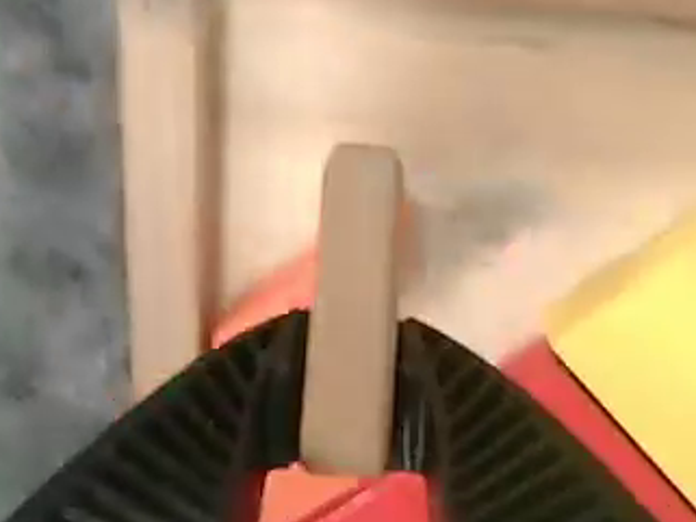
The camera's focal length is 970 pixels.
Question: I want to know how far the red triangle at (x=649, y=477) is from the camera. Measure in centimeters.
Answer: 15.4 cm.

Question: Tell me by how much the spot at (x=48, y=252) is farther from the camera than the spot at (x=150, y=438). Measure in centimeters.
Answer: 5.0 cm.

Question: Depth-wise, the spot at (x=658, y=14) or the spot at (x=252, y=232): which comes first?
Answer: The spot at (x=658, y=14).

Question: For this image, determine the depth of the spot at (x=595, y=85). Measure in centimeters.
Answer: 13.2 cm.

